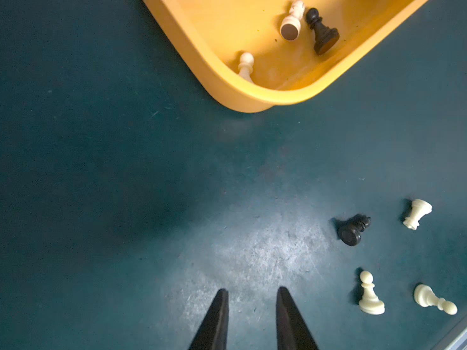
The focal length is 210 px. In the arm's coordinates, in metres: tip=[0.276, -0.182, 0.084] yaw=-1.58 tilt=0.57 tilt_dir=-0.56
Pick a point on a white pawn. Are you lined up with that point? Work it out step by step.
White pawn: pixel (426, 298)
Where the gripper would land: (222, 255)
Gap right in the image: about 0.212 m
Gap up in the image: about -0.061 m
Image right, in the arm's axes = (cos(yaw), sin(yaw)) = (cos(-1.58), sin(-1.58)) = (-0.009, -1.000)
Image up, in the arm's axes = (-sin(yaw), cos(yaw)) = (1.000, -0.009)
Move = gap right * image right + gap up * image up = 0.212 * (-0.009, -1.000) + (-0.061) * (1.000, -0.009) = (-0.063, -0.211) m
Target = tip + move = (0.276, -0.182) + (-0.063, -0.211) = (0.213, -0.393) m
Length of the move = sqrt((-0.063)^2 + (-0.211)^2) = 0.220 m
Lined up (within 0.02 m)? 0.220 >= 0.02, so no
